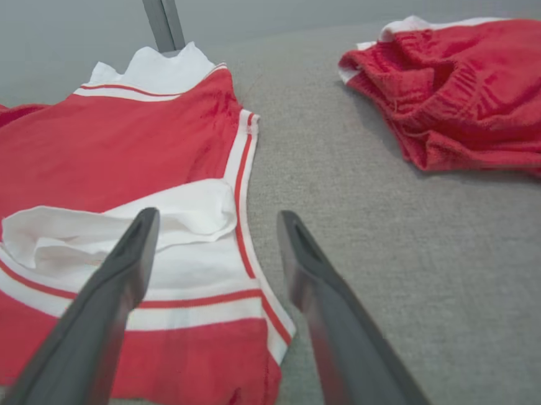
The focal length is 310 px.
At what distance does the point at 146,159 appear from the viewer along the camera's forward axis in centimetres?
19.9

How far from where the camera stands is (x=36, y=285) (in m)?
0.13

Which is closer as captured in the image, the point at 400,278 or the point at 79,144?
the point at 400,278

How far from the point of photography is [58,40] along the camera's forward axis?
60.7 centimetres

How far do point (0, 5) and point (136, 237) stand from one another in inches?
32.50

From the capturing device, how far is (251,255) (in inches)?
6.10

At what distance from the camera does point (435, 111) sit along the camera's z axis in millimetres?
166

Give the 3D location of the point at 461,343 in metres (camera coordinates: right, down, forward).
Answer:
(0.076, 0.057, 0.132)

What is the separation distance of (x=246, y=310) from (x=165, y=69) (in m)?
0.25

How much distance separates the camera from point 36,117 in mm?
238

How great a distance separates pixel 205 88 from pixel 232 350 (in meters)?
0.19

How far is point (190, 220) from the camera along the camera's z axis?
157mm

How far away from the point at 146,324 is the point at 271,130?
14.9 cm

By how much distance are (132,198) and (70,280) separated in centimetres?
6.0

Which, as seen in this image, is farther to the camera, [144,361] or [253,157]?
[253,157]

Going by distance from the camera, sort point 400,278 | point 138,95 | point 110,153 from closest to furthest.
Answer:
point 400,278, point 110,153, point 138,95

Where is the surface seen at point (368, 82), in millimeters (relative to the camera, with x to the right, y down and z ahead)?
(68, -85, 226)

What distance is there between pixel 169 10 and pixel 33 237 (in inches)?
24.05

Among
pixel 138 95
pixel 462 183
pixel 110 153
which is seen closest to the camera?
pixel 462 183

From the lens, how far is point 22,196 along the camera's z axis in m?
0.19

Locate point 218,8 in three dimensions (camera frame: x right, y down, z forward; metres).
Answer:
(-0.102, -0.384, 0.587)

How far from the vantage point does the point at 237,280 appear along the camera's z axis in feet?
0.46
